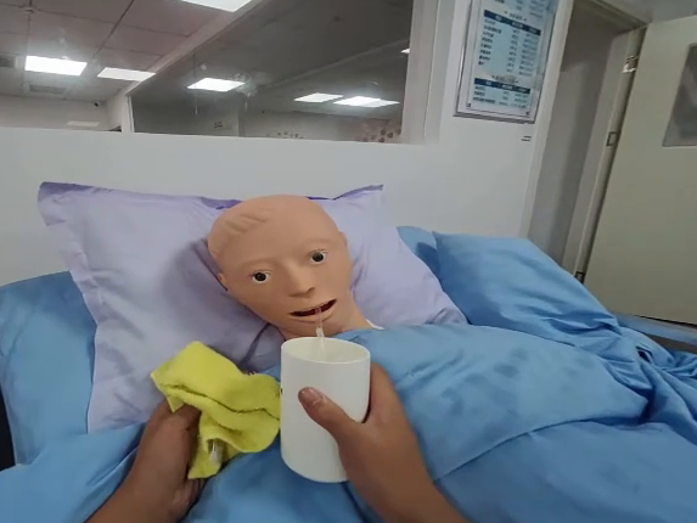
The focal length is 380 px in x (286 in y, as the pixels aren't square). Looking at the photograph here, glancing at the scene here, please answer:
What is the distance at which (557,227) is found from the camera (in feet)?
10.16

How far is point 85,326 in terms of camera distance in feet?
1.34

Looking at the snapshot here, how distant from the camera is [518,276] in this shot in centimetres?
74.5

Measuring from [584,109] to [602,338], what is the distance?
2550 mm

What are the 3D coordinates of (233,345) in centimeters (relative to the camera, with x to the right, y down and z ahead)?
(-13.5, 12.9, 43.0)

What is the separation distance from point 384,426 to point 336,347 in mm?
75

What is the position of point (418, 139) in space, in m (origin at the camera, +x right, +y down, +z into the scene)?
(0.236, -0.590, 1.459)

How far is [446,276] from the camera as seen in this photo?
2.599 feet

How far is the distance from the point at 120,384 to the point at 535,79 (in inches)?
80.01

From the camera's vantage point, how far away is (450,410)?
0.38 meters

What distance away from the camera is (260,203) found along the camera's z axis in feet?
1.39

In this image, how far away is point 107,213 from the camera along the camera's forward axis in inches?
16.65

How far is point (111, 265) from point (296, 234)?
233 millimetres

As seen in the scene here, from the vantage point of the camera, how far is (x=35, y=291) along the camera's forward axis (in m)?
0.42

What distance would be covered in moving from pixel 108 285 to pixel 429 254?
2.145 feet

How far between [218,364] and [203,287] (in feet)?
0.42

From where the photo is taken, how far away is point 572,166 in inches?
117.46

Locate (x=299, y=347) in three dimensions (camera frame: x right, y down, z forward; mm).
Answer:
(-42, 92, 316)
